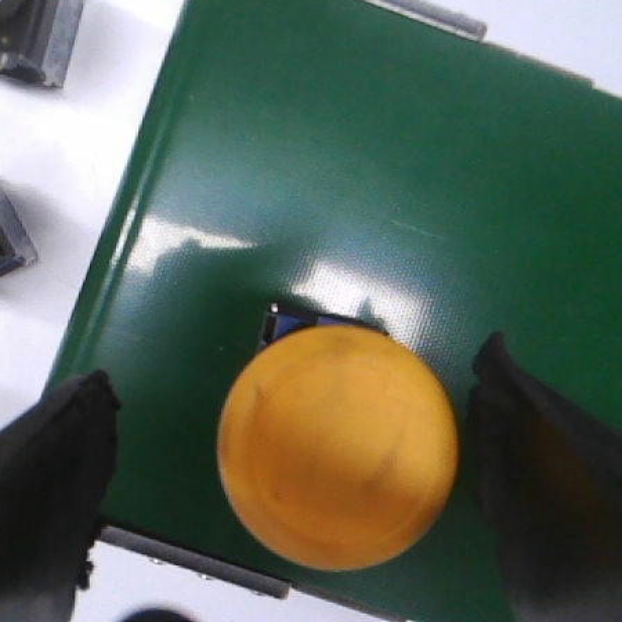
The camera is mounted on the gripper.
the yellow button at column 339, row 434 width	43 millimeters.
